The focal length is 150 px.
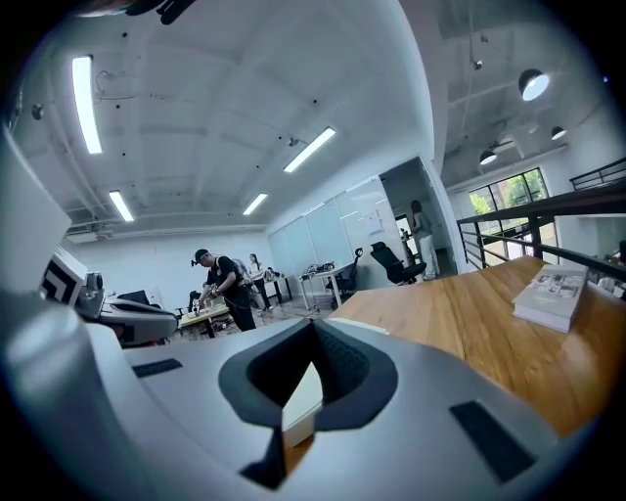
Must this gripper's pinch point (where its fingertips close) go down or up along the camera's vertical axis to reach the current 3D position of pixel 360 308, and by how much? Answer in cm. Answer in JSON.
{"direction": "down", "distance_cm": 25.2}

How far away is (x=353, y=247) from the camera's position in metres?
3.316

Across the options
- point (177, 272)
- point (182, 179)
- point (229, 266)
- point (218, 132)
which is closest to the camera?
point (229, 266)

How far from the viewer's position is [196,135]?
1.883 m

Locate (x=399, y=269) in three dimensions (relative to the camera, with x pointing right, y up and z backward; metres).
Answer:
(1.514, -0.396, -2.335)

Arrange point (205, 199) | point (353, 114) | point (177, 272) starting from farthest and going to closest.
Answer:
point (205, 199), point (177, 272), point (353, 114)

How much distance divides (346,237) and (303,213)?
1.525 m

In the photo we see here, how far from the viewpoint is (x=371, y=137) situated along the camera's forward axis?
103.76 inches

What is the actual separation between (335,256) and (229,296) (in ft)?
8.608

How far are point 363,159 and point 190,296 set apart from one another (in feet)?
17.905

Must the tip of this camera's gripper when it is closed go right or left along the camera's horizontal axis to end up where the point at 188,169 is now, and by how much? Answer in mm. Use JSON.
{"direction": "left", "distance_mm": 2865}

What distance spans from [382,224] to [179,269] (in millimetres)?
5368

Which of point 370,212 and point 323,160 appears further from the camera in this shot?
point 323,160

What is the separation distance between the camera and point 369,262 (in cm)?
311.7

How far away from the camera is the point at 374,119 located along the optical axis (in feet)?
8.150

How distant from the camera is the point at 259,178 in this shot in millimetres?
3929

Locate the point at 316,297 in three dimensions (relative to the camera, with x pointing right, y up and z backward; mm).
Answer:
(94, -1384, -3850)

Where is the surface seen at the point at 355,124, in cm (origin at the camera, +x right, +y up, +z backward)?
(94.8, 272.3, -264.6)

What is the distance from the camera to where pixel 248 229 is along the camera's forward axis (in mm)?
5140

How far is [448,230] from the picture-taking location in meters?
2.021

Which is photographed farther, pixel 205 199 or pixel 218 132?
pixel 205 199

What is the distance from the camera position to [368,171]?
2842 millimetres

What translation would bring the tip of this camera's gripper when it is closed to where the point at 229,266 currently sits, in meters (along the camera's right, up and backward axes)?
(-0.999, -0.184, -1.515)

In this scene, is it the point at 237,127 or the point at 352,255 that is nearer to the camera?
the point at 237,127

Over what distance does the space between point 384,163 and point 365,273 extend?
239.5 centimetres

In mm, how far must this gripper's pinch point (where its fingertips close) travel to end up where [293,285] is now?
4915

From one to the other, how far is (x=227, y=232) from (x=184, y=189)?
1936 mm
